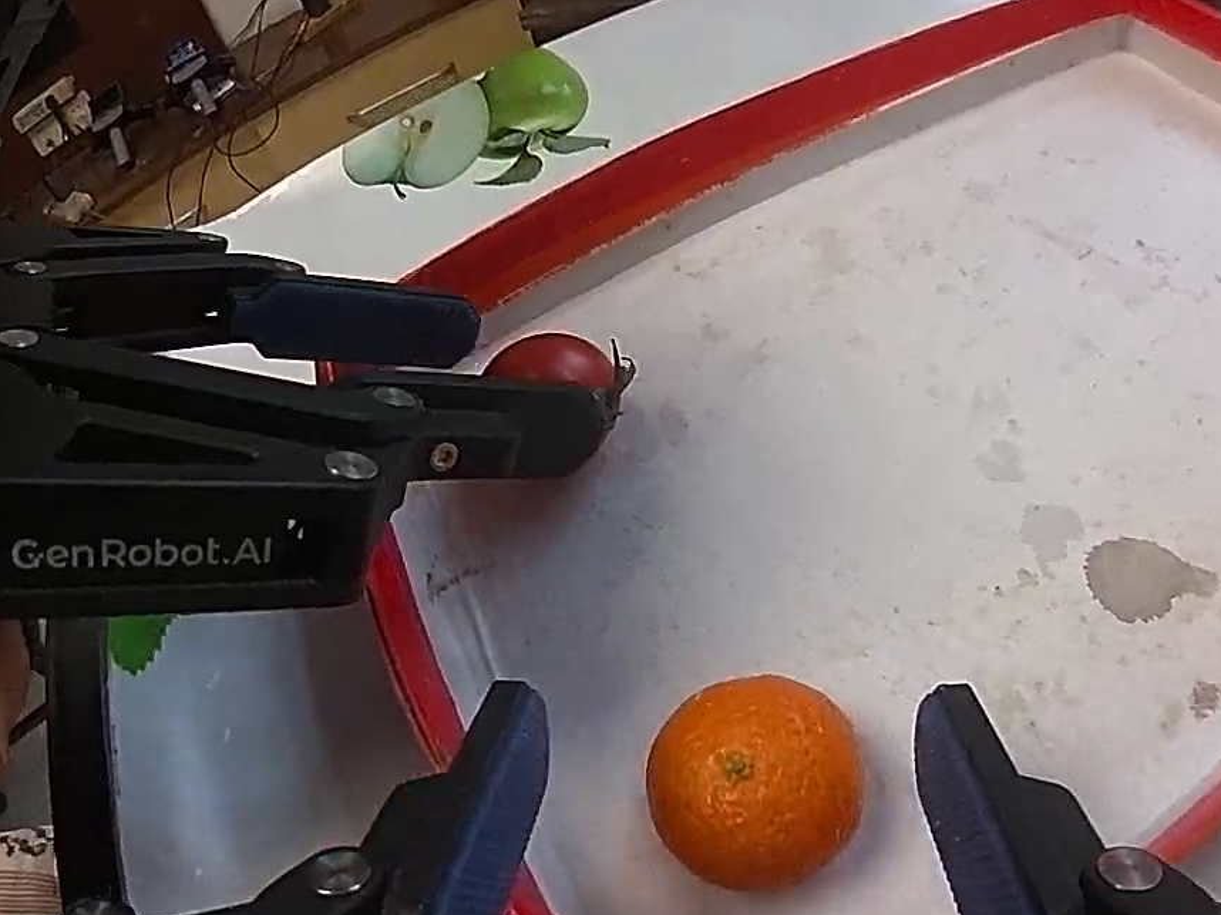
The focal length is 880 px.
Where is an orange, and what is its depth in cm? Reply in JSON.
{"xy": [753, 779], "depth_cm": 12.7}
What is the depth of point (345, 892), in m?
0.072
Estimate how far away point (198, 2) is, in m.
1.468
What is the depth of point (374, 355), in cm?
18.7
